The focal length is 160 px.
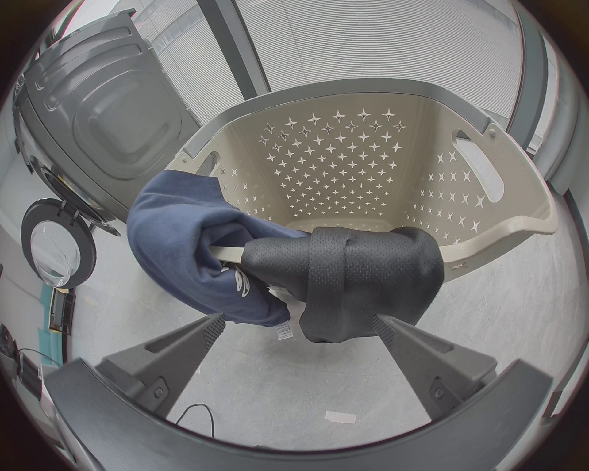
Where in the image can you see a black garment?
(356, 275)

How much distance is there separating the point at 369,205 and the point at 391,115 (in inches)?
9.15

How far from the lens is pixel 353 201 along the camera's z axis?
391 mm

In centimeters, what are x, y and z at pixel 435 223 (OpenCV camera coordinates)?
(23.3, -1.9, 21.1)

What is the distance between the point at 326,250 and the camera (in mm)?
84

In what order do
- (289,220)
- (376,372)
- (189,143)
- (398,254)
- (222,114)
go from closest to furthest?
1. (398,254)
2. (189,143)
3. (222,114)
4. (376,372)
5. (289,220)

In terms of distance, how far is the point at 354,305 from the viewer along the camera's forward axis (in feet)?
0.299

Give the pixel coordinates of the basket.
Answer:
(509, 226)

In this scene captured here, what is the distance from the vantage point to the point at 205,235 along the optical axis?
0.301 feet

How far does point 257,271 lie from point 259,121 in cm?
26.9

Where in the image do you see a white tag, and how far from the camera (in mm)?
(283, 330), 260 mm

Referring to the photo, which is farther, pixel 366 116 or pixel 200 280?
pixel 366 116

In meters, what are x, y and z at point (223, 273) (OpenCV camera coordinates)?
(-0.047, 0.025, 0.099)

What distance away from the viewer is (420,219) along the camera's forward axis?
0.856 ft

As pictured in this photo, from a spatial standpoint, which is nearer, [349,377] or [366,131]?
[366,131]

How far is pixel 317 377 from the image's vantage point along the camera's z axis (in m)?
0.284

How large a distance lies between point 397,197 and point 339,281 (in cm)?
34.0

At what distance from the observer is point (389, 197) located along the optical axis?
33.8 centimetres

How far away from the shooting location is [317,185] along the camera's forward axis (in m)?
0.366

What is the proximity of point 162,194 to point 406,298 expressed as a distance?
0.778ft
